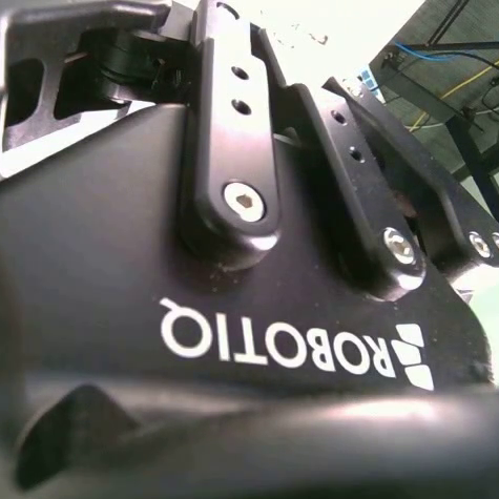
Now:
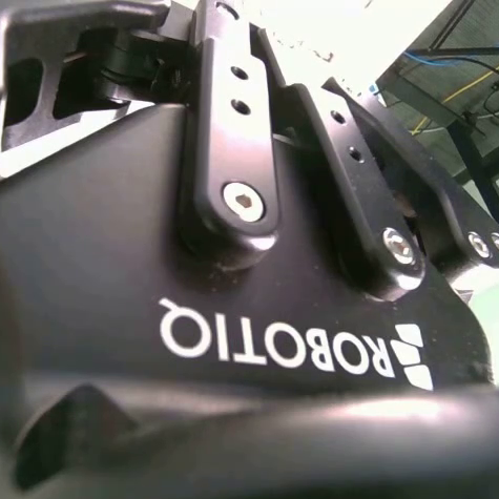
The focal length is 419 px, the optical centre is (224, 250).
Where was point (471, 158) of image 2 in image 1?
[469, 153]
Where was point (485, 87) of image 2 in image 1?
[484, 83]
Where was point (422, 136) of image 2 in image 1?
[421, 132]
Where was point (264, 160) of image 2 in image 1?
moved
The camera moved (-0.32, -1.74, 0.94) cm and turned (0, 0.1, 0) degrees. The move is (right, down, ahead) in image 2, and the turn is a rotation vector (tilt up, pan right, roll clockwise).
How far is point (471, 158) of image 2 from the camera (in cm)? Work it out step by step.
In image 1: (469, 153)
Lens distortion: small
With the camera's turn undone = (469, 153) rotated by (0, -0.1, 0) degrees = (468, 153)
Shift in y = 153 - 158 = -5 px, too small to triangulate
Estimated depth ≈ 133.2 cm
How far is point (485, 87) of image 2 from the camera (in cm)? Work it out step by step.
In image 1: (484, 83)
Lens distortion: too large to triangulate
Estimated depth ≈ 119.9 cm
